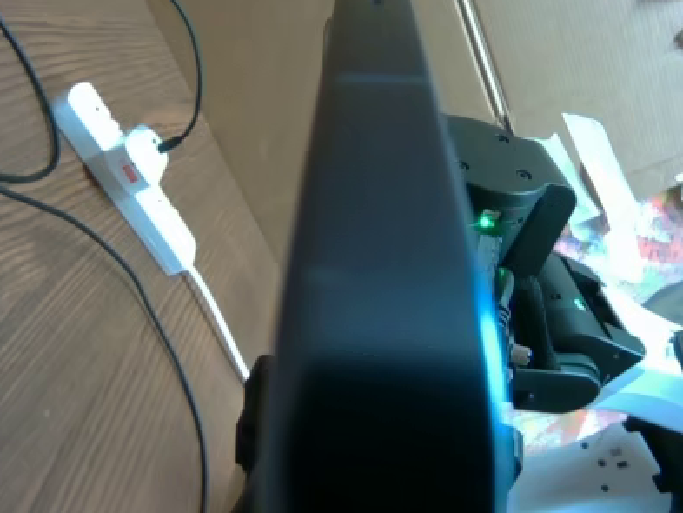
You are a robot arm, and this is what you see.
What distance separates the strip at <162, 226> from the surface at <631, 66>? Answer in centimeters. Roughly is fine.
73 cm
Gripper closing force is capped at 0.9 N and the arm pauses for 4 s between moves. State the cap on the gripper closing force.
0.9 N
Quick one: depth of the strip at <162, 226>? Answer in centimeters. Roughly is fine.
57 cm
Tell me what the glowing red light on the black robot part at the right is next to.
The glowing light there is green, not red.
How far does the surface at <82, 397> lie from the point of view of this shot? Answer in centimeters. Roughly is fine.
40 cm
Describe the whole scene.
A dark, blurry bar runs down the middle of the view, with black mechanical parts and a small glowing light to its right. On the left, a white electrical item and some cables lie on a brown wood-grain surface. Plain tan panels fill the background, and there are pale strips and a colourful patterned area at the right.
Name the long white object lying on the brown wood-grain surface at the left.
A power strip.
